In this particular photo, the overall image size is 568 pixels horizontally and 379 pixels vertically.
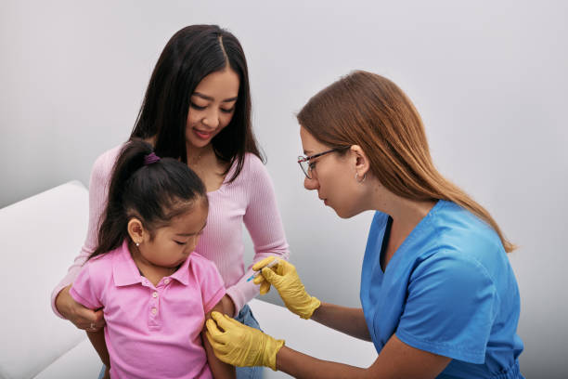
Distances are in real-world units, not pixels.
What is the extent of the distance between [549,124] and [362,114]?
0.93 metres

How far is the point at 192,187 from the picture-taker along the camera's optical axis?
3.58 feet

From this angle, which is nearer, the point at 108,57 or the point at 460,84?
the point at 460,84

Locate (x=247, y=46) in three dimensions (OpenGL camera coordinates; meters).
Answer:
(-0.14, 0.55, -1.86)

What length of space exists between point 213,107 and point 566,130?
122 centimetres

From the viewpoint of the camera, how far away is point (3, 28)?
212 centimetres

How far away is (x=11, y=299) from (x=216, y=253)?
725 mm

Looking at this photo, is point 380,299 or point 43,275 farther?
point 43,275

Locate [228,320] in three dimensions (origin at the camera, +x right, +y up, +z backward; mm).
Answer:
(-137, -324, -1193)

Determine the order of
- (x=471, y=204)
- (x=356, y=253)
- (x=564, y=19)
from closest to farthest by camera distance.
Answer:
(x=471, y=204) < (x=564, y=19) < (x=356, y=253)

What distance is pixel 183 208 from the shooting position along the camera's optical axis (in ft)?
3.50

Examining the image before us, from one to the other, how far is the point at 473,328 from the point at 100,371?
44.9 inches

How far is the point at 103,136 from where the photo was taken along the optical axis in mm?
2162

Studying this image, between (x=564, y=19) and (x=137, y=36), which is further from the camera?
(x=137, y=36)

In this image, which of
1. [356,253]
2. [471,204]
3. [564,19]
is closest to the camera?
[471,204]

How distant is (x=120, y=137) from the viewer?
2.14 meters

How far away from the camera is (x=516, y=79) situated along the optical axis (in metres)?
1.63

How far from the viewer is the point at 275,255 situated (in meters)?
1.45

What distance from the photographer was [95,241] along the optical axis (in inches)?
50.5

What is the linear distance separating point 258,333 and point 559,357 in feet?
4.48

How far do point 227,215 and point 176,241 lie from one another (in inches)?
9.2

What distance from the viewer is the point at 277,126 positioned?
6.29ft

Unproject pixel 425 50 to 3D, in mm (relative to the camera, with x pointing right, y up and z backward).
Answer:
(493, 483, -1674)
